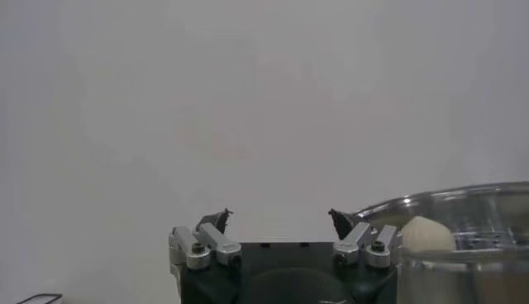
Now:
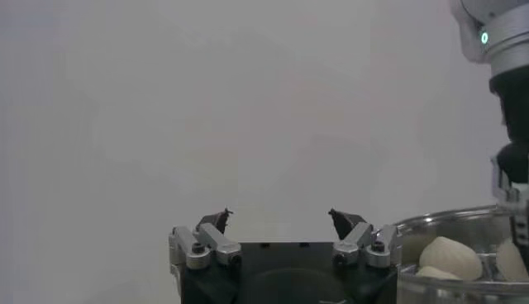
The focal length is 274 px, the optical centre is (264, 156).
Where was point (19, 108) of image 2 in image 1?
out of view
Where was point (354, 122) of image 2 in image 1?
[338, 107]
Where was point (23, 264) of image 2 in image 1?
out of view
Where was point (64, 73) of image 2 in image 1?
[36, 52]
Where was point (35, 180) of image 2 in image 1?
[8, 164]
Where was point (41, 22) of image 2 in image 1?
out of view
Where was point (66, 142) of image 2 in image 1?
[41, 124]
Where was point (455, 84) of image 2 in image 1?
[437, 71]
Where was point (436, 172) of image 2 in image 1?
[417, 157]
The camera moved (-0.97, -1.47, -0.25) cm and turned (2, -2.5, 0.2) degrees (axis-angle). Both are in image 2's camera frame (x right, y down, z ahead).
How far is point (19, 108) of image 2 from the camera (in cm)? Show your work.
Match in image 1: out of view, so can't triangulate
Estimated depth ≈ 56.4 cm
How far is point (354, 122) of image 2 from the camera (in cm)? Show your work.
Match in image 1: (338, 107)
Lens distortion: small
Corrected for the turn = (338, 107) rotated by (-2, 2.5, -0.2) degrees = (350, 116)
Shift in y = 116 − 122 = -6 px, too small to triangulate
Estimated depth ≈ 63.9 cm
